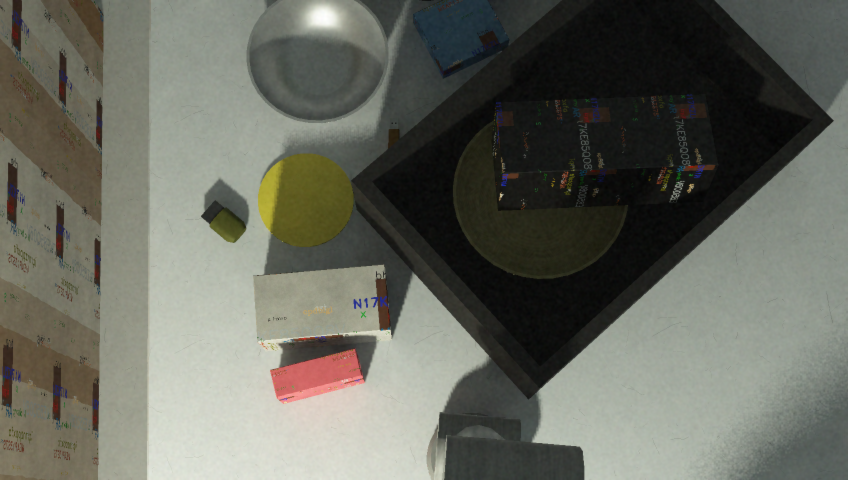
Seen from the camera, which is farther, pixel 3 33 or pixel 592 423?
pixel 3 33

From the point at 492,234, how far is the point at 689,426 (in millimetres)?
273

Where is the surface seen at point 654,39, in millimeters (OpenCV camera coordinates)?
(242, -211, 1406)

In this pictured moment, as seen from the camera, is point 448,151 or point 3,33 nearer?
point 448,151

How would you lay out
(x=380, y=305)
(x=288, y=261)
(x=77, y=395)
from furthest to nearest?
(x=77, y=395), (x=288, y=261), (x=380, y=305)

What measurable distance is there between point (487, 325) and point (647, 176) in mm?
205

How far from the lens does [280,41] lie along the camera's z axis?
1.393m

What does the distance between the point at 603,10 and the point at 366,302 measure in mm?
405

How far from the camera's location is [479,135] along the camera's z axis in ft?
4.372

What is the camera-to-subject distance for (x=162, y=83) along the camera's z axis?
54.98 inches

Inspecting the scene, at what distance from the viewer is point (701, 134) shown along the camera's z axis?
4.103 ft

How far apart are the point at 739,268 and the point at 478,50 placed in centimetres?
34.7

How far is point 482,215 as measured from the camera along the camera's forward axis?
1.355 meters

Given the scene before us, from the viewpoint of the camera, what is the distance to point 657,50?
1404 millimetres

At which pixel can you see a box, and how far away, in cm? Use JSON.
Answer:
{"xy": [317, 376], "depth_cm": 126.7}

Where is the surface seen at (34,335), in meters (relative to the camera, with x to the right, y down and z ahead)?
(-0.505, 0.124, 1.735)

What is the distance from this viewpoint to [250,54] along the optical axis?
1.357m

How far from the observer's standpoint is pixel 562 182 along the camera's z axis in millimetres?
1250
